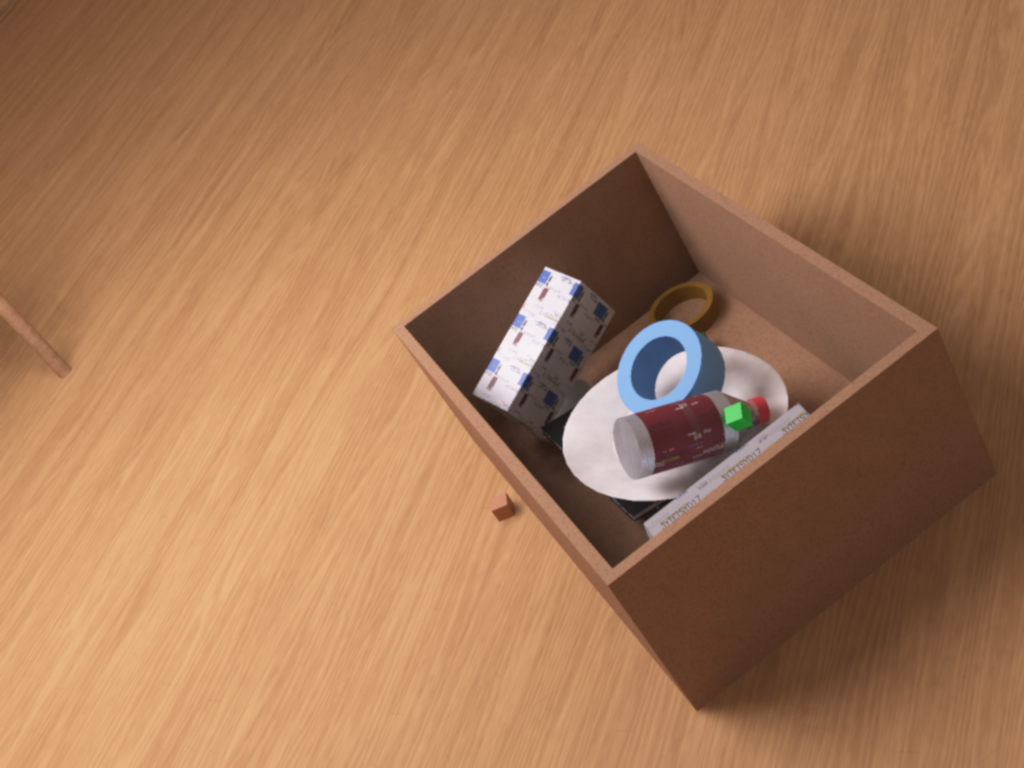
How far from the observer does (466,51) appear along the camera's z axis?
281.1cm

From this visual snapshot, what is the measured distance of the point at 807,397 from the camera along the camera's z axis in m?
1.703

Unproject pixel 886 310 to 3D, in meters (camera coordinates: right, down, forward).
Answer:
(0.371, -0.073, 1.419)

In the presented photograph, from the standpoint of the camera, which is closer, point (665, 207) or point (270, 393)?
point (665, 207)

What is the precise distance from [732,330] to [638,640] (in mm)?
473

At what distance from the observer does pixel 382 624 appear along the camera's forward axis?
1.782m

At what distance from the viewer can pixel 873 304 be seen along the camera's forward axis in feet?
4.719

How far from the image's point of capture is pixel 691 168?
215.9 cm

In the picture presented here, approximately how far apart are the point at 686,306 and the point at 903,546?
0.547 m

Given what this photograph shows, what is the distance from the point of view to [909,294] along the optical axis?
174.7cm

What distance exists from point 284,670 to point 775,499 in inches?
28.90

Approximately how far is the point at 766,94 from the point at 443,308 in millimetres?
701

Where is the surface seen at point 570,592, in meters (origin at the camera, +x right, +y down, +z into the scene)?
(0.068, 0.243, 1.669)

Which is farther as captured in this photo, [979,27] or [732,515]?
[979,27]

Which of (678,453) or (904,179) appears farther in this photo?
(904,179)

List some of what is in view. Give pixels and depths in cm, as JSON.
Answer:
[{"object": "bottle", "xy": [681, 433], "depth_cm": 150.0}]

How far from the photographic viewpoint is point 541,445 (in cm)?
187.2

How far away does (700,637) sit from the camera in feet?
4.666
